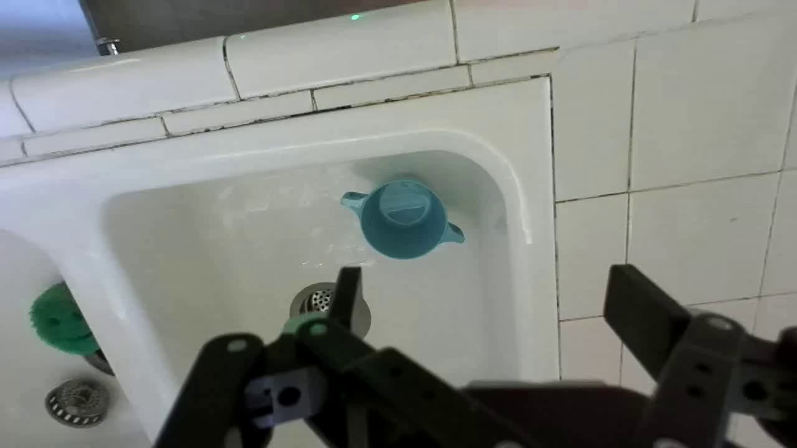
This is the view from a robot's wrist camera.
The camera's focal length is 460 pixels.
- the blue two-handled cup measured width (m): 0.10
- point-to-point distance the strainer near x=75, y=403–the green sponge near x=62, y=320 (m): 0.15
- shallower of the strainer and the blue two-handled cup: blue two-handled cup
